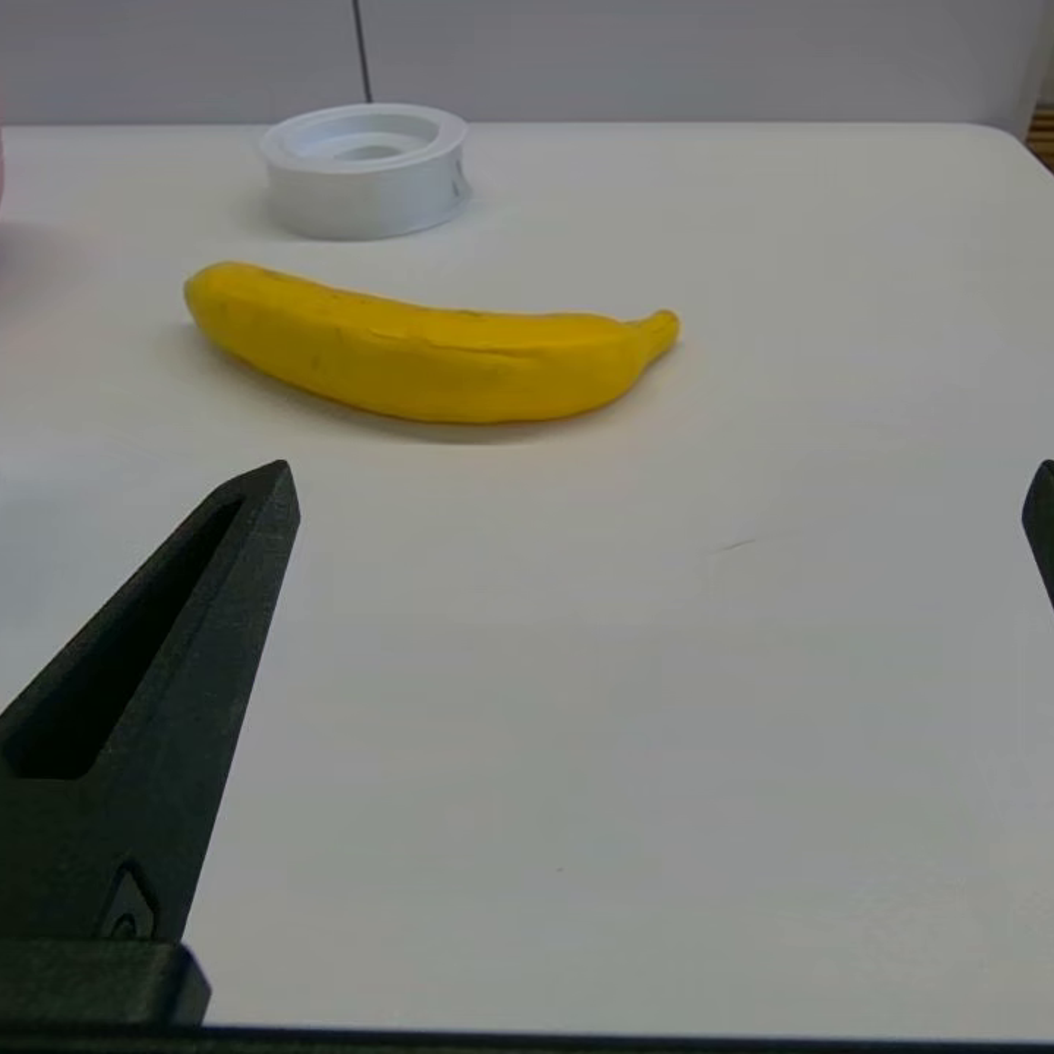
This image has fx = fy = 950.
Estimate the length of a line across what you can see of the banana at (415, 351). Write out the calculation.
Real size ≈ 17.7 cm
Opposite edges: (199, 327), (637, 376)
Size in pixels = √((637 - 199)² + (376 - 327)²) = 441 px
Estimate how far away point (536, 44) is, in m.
0.589
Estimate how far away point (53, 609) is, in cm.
30.0
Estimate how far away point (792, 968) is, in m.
0.220
